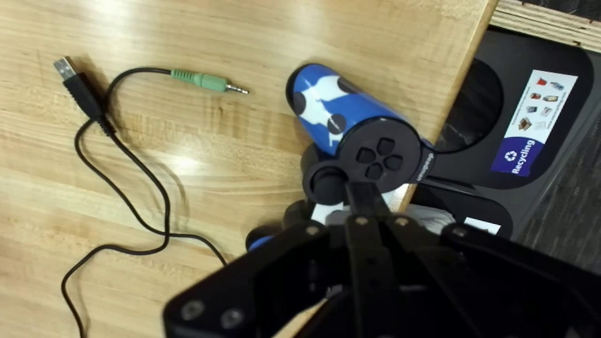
how far away is the metal-tipped USB plug at pixel (87, 96) from pixel (391, 198)
=> 22.0 cm
how far away is pixel (62, 100) from the black recycling bin at pixel (549, 141)
=> 78.6 cm
how far away is the ribbed green audio plug at pixel (206, 82) from pixel (199, 129)
=> 3.9 cm
how far away is pixel (161, 272) from pixel (331, 249)
=> 24.4 cm
how far away is pixel (585, 251) from pixel (335, 249)
=> 172.7 cm
How far back from the lens is the metal-tipped USB plug at pixel (87, 96)?
=> 23.2 cm
In this picture, how far from the camera is pixel (585, 251)?
=> 138.7 cm
What depth would a depth sensor at the camera report for the ribbed green audio plug at pixel (206, 82)?
=> 22.0 cm
